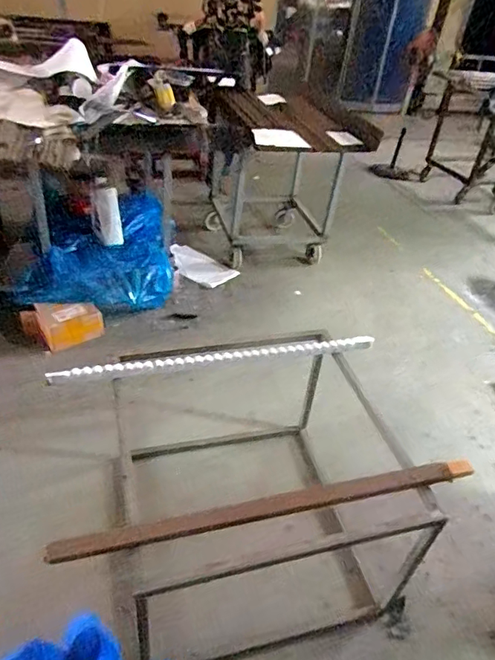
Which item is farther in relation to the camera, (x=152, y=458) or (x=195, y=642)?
(x=152, y=458)

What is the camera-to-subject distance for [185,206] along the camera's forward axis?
2865 millimetres

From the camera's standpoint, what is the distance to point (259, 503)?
0.998m

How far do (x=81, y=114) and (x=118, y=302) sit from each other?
2.469ft

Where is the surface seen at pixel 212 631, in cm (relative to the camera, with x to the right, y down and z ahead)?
(-9.1, 77.3, 122.6)

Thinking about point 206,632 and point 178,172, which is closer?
point 206,632

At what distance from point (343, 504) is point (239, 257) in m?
1.727

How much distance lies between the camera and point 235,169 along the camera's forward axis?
8.065ft

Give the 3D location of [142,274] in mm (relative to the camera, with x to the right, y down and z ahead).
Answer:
(-457, -241, 2079)

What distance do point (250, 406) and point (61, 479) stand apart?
0.699 meters

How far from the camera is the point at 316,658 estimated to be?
3.953 ft

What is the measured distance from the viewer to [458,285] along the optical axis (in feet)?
8.565

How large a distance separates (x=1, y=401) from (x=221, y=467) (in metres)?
0.851

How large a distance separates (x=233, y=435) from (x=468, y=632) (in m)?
0.891

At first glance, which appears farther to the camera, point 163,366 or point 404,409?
point 404,409

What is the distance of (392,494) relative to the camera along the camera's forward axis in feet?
3.469

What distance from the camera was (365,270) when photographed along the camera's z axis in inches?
102.37

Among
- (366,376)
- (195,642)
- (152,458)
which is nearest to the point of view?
(195,642)

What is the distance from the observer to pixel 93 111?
1.741 meters

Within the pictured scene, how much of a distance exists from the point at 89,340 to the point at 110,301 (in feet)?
0.658

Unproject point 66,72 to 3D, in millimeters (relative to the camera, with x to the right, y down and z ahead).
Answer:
(-745, -1060, 1967)

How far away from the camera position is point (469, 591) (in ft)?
4.473

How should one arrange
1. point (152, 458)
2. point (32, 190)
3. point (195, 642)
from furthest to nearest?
point (32, 190) → point (152, 458) → point (195, 642)
